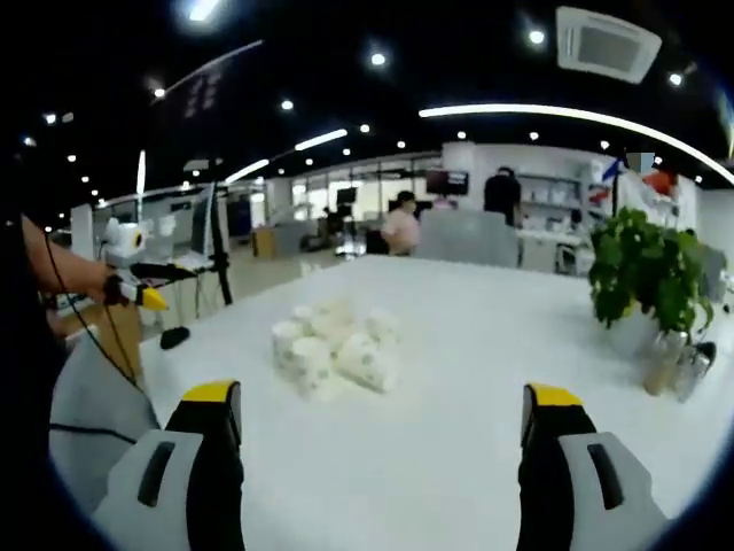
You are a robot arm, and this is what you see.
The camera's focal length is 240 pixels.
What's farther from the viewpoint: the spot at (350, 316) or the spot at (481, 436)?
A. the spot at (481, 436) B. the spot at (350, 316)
B

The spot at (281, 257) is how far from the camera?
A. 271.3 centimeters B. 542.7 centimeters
B

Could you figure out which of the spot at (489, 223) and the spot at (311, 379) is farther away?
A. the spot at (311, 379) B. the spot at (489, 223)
B

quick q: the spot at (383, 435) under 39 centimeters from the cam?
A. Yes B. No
A

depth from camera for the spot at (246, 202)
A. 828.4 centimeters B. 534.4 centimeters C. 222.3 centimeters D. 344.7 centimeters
B

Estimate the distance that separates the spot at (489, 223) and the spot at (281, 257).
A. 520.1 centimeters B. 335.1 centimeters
A

